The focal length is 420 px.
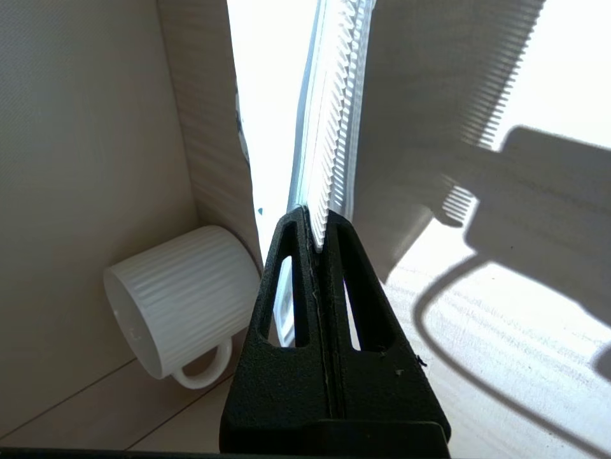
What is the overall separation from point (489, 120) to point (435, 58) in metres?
0.03

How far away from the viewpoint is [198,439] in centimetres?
34.3

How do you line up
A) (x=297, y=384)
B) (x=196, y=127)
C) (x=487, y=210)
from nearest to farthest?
1. (x=297, y=384)
2. (x=487, y=210)
3. (x=196, y=127)

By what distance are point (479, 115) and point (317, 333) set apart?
122 millimetres

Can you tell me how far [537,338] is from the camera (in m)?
0.18

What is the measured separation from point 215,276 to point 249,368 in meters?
0.24

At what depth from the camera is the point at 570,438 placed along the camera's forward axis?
0.19 metres

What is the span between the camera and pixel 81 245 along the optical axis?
1.002ft

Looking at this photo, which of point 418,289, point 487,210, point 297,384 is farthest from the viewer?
point 418,289

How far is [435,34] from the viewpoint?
0.17 m

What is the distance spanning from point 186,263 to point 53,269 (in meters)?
0.10

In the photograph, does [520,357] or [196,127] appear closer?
[520,357]

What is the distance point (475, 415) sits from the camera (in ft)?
0.73

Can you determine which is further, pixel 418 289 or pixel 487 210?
pixel 418 289

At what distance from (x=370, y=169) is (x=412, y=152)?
2.6 centimetres

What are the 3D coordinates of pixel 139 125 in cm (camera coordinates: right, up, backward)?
(-12.6, 7.9, -30.9)

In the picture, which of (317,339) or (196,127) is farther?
(196,127)

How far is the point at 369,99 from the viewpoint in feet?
0.65

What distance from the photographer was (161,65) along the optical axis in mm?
307

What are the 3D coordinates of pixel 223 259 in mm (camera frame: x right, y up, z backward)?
(-63, -22, -317)

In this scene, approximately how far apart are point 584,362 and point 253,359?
0.16 m

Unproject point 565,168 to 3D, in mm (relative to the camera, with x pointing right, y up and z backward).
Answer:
(92, 22, -154)

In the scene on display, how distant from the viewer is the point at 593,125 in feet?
0.47
